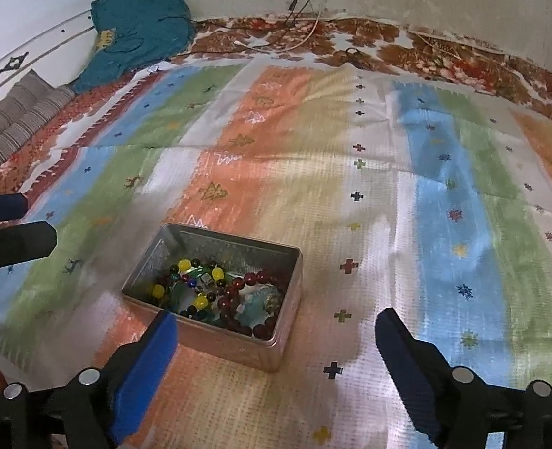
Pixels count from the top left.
Say the depth of the surface at (298, 140).
The surface at (298, 140) lies at roughly 46.8cm from the camera.
Check: the surface at (169, 244) nearer than 10cm to camera?
no
Depth comparison between the surface at (352, 417) and the surface at (193, 66): which is farther?
Comparing how far the surface at (352, 417) and the surface at (193, 66) are from the camera, the farther is the surface at (193, 66).
How far into the scene is the surface at (351, 192), counting from the camera?
The estimated depth of the surface at (351, 192) from the camera is 39.2cm.
